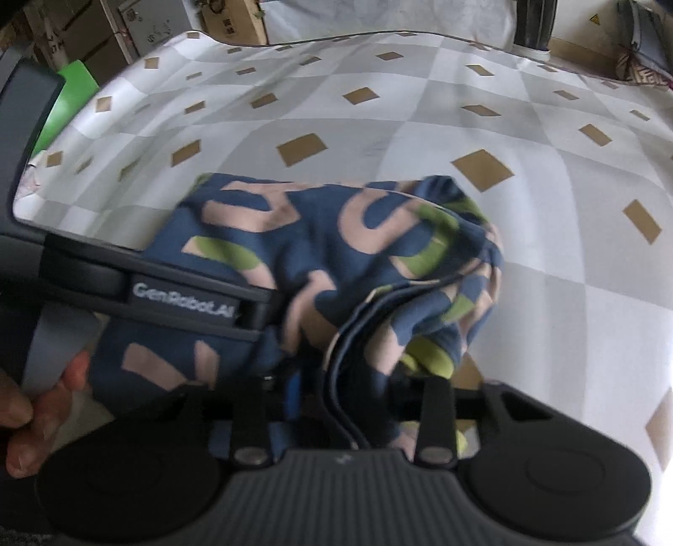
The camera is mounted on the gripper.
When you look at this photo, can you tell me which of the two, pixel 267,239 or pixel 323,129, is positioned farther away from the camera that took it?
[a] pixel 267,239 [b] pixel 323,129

b

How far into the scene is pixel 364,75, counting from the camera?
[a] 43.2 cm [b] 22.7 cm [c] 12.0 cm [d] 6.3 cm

a

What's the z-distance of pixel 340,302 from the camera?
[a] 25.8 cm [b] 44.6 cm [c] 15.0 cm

c

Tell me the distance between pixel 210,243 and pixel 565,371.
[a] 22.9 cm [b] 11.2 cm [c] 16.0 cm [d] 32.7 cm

a

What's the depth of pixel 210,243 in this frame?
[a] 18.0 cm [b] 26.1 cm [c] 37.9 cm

a

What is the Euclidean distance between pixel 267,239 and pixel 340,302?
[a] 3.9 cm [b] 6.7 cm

b

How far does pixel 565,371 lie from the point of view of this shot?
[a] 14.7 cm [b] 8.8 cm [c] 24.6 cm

a

